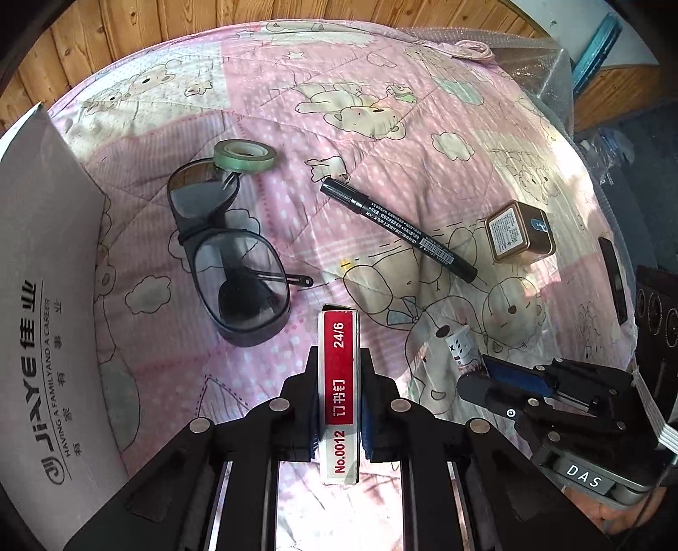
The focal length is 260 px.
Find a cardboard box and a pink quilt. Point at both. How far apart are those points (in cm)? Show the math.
Cardboard box: at (337, 324), depth ≈ 9.0 cm
Pink quilt: at (427, 127), depth ≈ 24.0 cm
Gap across the image ≈ 21.7 cm
Depth gap = 24.0 − 9.0 = 15.0 cm
Distance = √(gap across the image² + depth gap²) = √(21.7² + 15.0²) = 26.4 cm
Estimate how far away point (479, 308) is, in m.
0.19
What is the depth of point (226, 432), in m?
0.07
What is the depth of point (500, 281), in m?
0.20
